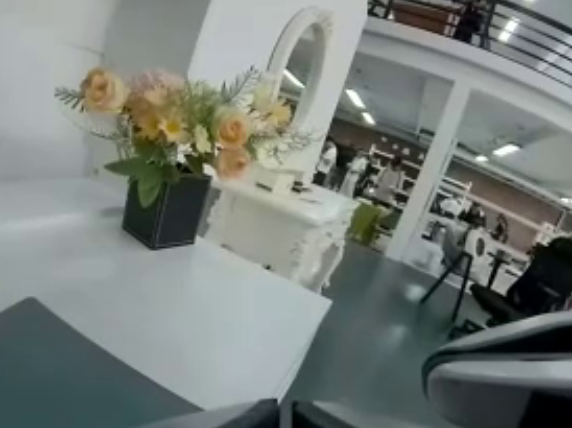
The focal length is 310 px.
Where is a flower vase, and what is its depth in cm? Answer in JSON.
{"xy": [168, 209], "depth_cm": 43.6}
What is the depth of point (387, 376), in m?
1.746
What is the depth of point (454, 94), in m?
3.357
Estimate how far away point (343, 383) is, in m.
1.597
